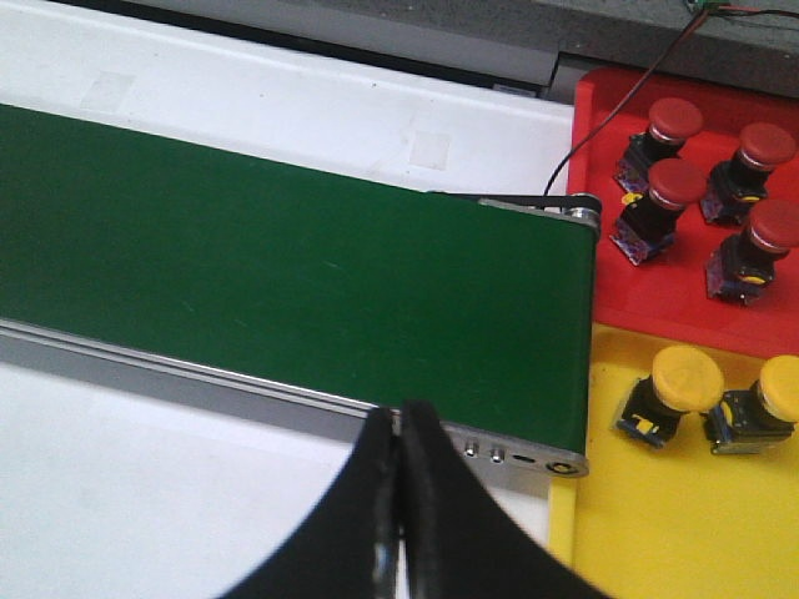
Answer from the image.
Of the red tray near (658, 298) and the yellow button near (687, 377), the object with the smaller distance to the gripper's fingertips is the yellow button.
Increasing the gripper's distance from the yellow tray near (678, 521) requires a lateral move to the left.
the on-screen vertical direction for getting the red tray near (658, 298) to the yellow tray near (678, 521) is down
